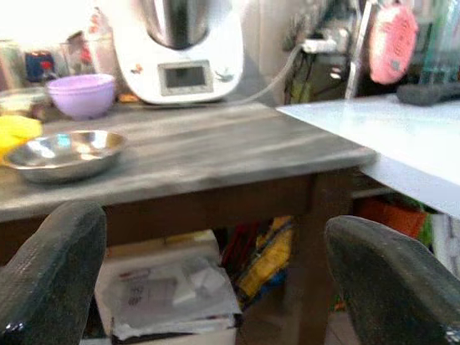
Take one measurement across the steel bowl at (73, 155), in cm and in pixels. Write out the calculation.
Actual size ≈ 14.0 cm
Edges: (7, 165), (122, 149)
Size in the image = √((122 - 7)² + (165 - 149)²) = 116 px
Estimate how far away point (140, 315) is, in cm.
81.8
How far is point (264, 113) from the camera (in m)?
0.683
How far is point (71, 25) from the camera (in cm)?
90.1
